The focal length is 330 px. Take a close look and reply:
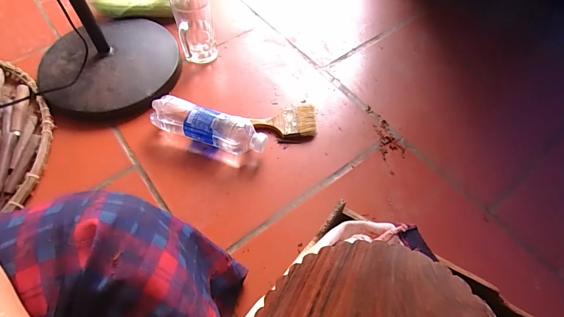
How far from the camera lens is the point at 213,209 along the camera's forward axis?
1.758 ft

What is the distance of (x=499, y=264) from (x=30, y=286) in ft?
1.910

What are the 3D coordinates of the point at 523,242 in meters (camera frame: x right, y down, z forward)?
(0.373, 0.130, 0.510)

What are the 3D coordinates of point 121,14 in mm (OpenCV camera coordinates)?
(-361, -325, 744)

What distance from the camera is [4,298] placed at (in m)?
0.261

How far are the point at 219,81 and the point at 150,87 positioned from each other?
13.6 cm

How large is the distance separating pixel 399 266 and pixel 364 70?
0.540m

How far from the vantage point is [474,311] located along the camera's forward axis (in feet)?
0.700

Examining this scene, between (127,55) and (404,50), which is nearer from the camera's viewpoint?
(127,55)

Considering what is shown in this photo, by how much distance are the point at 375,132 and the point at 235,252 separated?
334 millimetres

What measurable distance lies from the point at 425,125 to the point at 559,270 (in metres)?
0.300

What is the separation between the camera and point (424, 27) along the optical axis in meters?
0.784

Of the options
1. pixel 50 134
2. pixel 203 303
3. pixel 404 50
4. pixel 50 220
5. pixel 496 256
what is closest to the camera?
pixel 50 220

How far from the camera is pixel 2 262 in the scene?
0.962ft

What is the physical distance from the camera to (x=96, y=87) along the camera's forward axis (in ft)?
2.047

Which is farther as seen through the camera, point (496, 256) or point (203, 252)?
point (496, 256)

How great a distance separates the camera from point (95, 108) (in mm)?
608

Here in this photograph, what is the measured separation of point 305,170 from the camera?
1.875ft

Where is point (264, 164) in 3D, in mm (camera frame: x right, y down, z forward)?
(-30, 10, 580)

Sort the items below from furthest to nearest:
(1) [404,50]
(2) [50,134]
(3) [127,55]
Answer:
(1) [404,50] > (3) [127,55] > (2) [50,134]

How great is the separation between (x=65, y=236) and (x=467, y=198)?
0.559m

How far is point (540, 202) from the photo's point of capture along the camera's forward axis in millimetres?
539

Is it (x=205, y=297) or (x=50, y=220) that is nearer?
(x=50, y=220)
